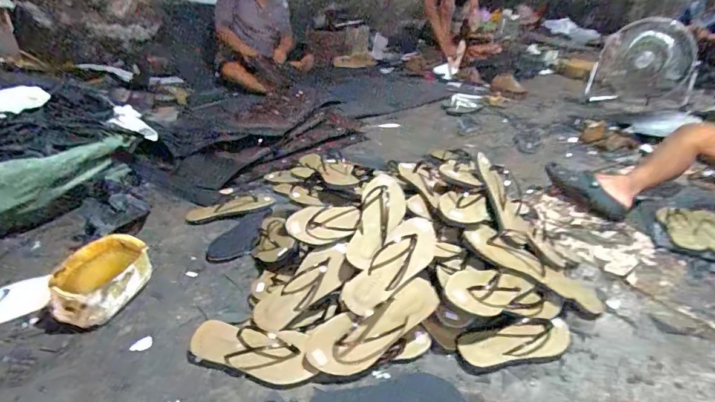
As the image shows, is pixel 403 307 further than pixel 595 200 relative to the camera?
No

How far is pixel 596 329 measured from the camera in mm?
807

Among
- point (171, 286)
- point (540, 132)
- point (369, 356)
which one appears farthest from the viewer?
point (540, 132)

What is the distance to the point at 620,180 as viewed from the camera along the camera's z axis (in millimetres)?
1142

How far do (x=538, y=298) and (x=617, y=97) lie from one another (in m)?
1.933

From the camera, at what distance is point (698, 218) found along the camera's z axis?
1.073 metres

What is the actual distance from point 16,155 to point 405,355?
1.046 meters

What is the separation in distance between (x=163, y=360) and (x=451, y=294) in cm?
52.5

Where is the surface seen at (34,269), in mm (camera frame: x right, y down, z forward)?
(-799, 170, 1021)

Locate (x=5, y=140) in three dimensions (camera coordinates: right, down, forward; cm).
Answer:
(-86.1, -14.7, 101.2)

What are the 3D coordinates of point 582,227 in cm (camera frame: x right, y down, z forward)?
(61.6, 7.2, 113.0)

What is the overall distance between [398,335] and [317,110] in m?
1.328

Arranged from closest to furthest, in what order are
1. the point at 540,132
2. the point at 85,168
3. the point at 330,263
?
the point at 330,263 → the point at 85,168 → the point at 540,132

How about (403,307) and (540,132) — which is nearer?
(403,307)

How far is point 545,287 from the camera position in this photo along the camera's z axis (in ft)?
2.711

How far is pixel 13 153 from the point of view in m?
1.019

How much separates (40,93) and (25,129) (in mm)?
199

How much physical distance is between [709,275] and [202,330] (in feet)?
3.664

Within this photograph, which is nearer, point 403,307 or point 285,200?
point 403,307

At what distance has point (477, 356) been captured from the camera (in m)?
0.736

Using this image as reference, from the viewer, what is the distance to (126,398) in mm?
672

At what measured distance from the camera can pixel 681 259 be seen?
3.297 ft

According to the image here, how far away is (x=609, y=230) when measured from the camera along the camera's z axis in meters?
1.110
